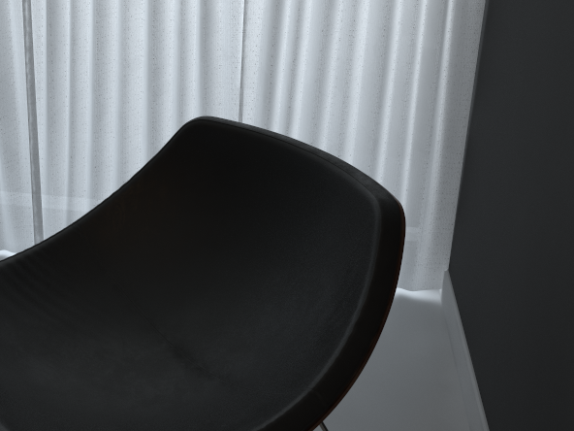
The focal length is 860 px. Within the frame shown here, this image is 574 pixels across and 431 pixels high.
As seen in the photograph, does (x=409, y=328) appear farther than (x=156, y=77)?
Yes

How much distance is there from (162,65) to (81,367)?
942 millimetres

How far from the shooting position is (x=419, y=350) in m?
2.38

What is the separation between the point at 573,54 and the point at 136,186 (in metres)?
0.96

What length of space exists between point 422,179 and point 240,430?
1159 millimetres

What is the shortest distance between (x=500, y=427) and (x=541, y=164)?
1.87 ft

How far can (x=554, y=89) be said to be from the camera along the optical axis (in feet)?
5.26

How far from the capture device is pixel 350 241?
5.46 ft

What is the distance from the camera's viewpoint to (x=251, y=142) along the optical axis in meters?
1.86

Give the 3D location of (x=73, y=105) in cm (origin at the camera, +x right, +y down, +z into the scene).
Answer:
(-61, -31, 239)

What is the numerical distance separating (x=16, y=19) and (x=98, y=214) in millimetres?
748

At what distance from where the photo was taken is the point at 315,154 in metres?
1.78

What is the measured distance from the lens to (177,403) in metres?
1.67

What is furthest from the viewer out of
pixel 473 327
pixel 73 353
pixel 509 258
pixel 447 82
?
pixel 447 82

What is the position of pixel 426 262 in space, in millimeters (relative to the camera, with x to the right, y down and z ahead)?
(402, 133, 2576)

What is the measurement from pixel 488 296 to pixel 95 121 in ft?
3.77

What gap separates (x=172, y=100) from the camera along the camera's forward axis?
2415 millimetres

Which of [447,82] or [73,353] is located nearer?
[73,353]

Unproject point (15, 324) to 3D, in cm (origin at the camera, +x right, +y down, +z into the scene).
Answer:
(-55, 22, 171)

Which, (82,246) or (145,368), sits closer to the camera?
(145,368)

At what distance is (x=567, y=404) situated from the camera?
4.76 ft

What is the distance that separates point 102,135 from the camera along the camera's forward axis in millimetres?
2430

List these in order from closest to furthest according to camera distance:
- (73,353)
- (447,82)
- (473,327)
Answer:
(73,353) < (473,327) < (447,82)
